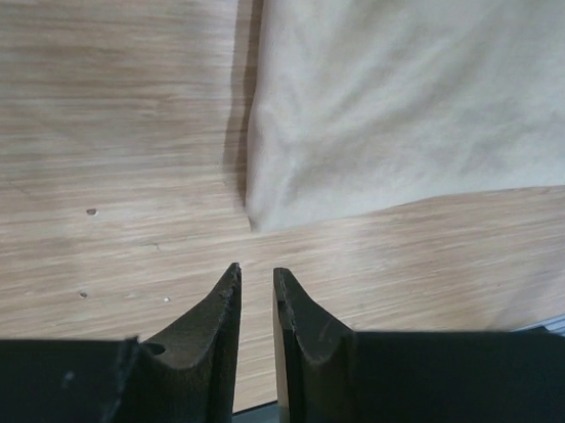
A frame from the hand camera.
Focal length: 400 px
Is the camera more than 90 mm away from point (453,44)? yep
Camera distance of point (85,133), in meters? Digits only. 0.145
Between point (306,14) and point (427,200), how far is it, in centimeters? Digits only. 15.0
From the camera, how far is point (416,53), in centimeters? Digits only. 17.7
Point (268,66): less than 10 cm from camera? nope
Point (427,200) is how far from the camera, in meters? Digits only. 0.256
